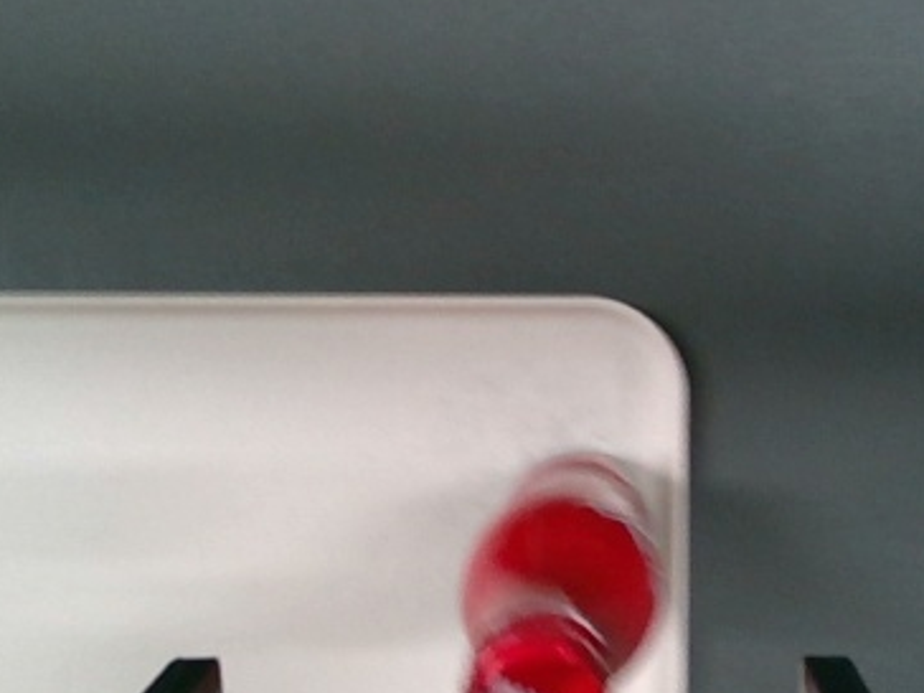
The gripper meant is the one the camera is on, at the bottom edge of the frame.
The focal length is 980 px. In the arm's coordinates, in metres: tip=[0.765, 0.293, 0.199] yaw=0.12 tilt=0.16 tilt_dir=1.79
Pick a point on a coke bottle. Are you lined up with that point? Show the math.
Coke bottle: at (557, 607)
Spot straight below the gripper: (513, 632)
Gap right in the image ≈ 0.008 m
Gap up in the image ≈ -0.002 m
Image right, in the arm's axes = (cos(yaw), sin(yaw)) = (cos(0.12), sin(0.12)) = (0.993, 0.120)
Image up, in the arm's axes = (-sin(yaw), cos(yaw)) = (-0.120, 0.993)
Move = gap right × image right + gap up × image up = 0.008 × (0.993, 0.120) + (-0.002) × (-0.120, 0.993) = (0.008, -0.001) m
Target = tip + move = (0.765, 0.293) + (0.008, -0.001) = (0.773, 0.292) m
Length of the move = √(0.008² + (-0.001)²) = 0.008 m
Lined up (within 0.02 m)? 0.008 < 0.02, so yes
